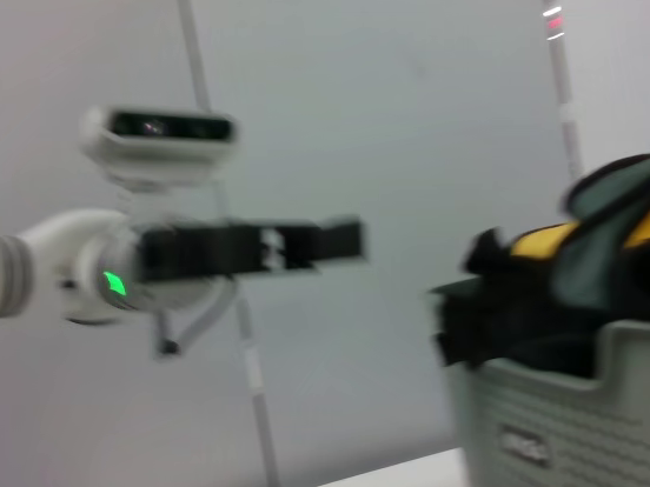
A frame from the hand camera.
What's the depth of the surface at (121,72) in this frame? 713 mm
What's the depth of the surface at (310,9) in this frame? 746 mm
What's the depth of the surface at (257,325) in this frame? 754 mm
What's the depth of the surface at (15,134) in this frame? 698 mm
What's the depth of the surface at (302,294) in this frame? 759 mm
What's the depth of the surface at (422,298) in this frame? 782 mm
